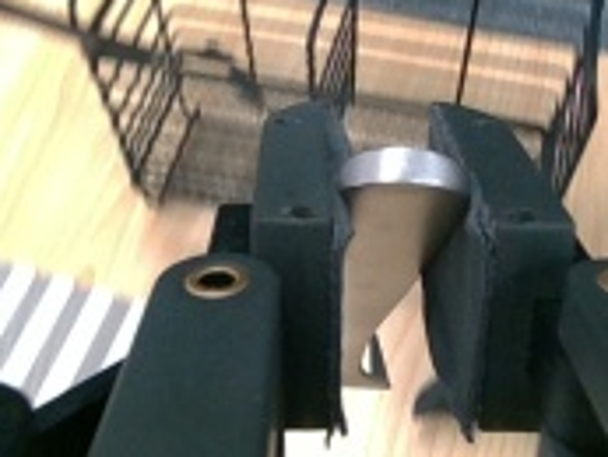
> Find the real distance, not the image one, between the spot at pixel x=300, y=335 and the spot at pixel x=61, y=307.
0.326 m
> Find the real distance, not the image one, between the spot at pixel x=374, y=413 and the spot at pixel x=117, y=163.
0.198 m
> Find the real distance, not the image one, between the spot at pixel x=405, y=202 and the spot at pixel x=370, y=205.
0.004 m
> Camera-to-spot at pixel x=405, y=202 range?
0.095 m
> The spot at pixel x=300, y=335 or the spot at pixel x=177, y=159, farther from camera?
the spot at pixel x=177, y=159
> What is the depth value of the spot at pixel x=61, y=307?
0.387 m
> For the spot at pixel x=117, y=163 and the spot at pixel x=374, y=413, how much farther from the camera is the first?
0.078 m
